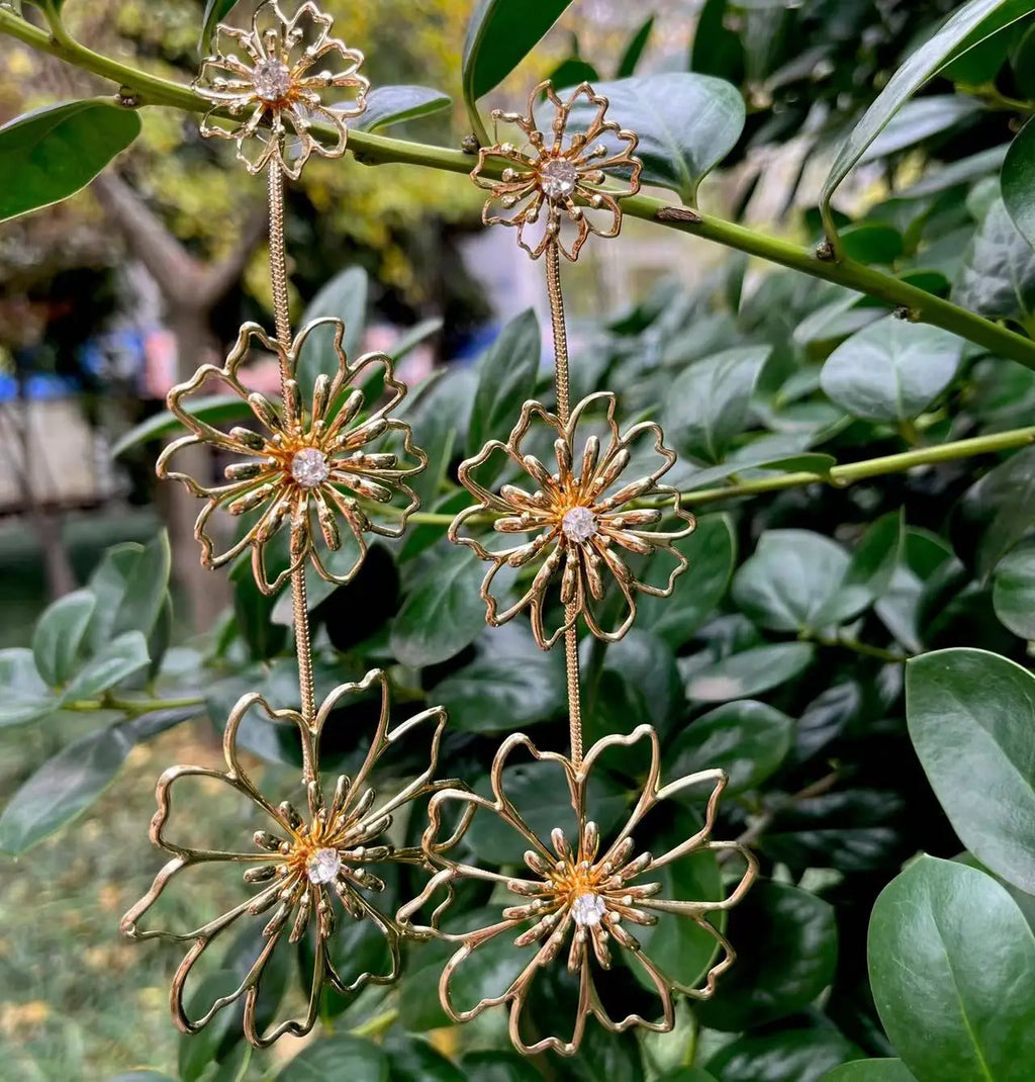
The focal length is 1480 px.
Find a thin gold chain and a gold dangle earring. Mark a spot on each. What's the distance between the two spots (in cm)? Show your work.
Thin gold chain: pixel (282, 342), depth ≈ 17.6 cm
Gold dangle earring: pixel (572, 590), depth ≈ 17.7 cm
Gap across the image ≈ 4.5 cm
Depth gap = 17.7 - 17.6 = 0.1 cm
Straight-line distance = √(gap across the image² + depth gap²) = √(4.5² + 0.1²) = 4.5 cm
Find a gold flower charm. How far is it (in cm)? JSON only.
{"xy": [296, 859], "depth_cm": 17.4}
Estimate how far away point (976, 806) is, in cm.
16.0
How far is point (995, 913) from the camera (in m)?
0.15
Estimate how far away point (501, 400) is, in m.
0.20
